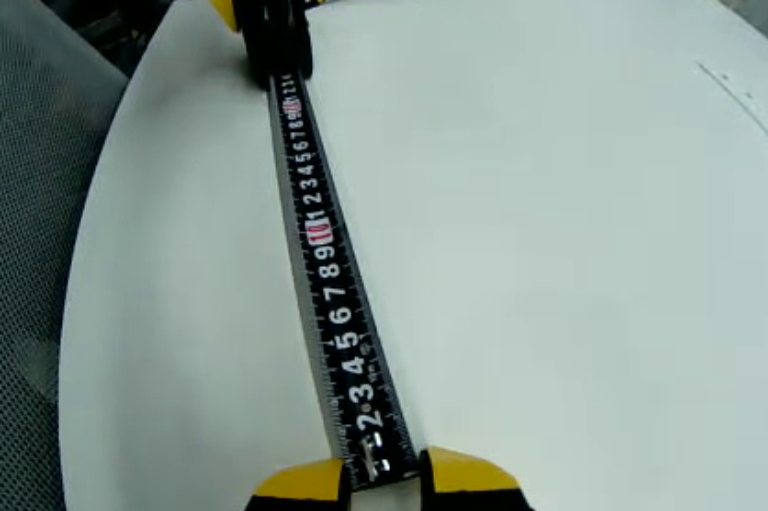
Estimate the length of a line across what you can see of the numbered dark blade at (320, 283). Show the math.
Real size ≈ 2.6 cm
Endpoints: (299, 290), (359, 272)
Size in the image = √((359 − 299)² + (290 − 272)²) = 63 px
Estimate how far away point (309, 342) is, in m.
0.151
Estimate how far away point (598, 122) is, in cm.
21.7
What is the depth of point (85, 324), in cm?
15.9
